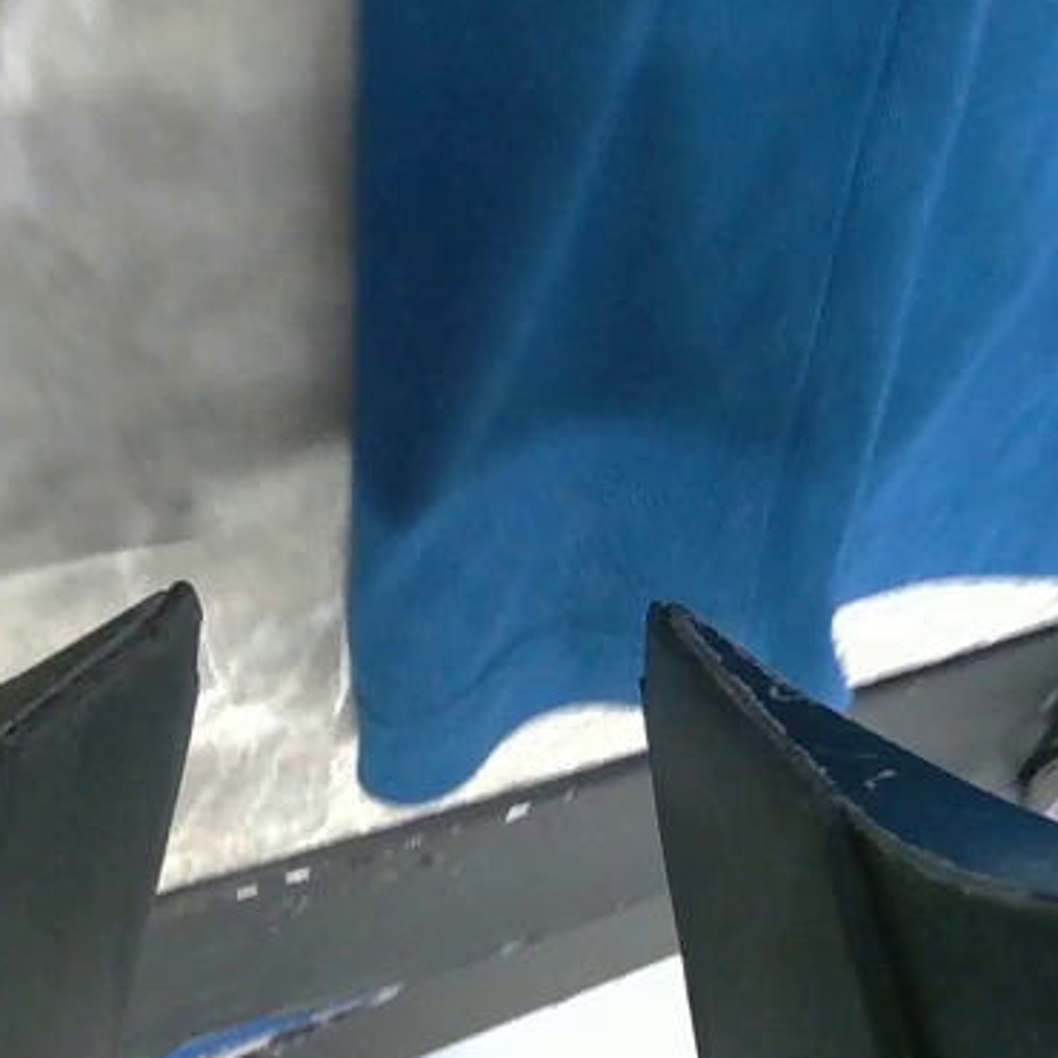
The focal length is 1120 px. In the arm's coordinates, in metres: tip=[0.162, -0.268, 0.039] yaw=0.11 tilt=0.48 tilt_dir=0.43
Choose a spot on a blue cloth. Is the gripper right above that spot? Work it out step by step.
Blue cloth: at (850, 167)
Where the gripper would land: (354, 518)
Offset right in the picture ≈ 0.078 m
Offset up in the picture ≈ 0.041 m
Picture right, in the arm's axes = (cos(yaw), sin(yaw)) = (cos(0.11), sin(0.11)) = (0.994, 0.110)
Picture up, in the arm's axes = (-sin(yaw), cos(yaw)) = (-0.110, 0.994)
Move = offset right × picture right + offset up × picture up = 0.078 × (0.994, 0.110) + 0.041 × (-0.110, 0.994) = (0.073, 0.049) m
Goal = tip + move = (0.162, -0.268) + (0.073, 0.049) = (0.235, -0.219) m
Distance to move = √(0.073² + 0.049²) = 0.088 m
Lined up (within 0.02 m)? 0.088 ≥ 0.02, so no
